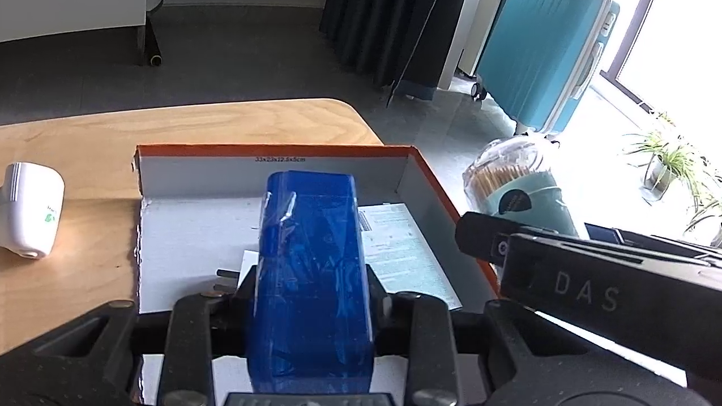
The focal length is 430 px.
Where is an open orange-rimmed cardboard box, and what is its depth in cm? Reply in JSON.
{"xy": [431, 182], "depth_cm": 32.0}
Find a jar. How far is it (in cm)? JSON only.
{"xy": [520, 182], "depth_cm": 15.7}
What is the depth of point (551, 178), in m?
0.154
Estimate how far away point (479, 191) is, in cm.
17.2
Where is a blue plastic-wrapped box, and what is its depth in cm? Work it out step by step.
Pixel: (310, 244)
Endpoints: (256, 282), (367, 282)
Size in pixels = 367 - 256 = 111 px
Actual size ≈ 3.0 cm
Depth = focal length × actual size / size in pixels = 430 × 3.0 / 111 = 11.6 cm
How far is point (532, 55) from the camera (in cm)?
116.6
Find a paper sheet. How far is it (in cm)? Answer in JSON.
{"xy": [397, 251], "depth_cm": 27.2}
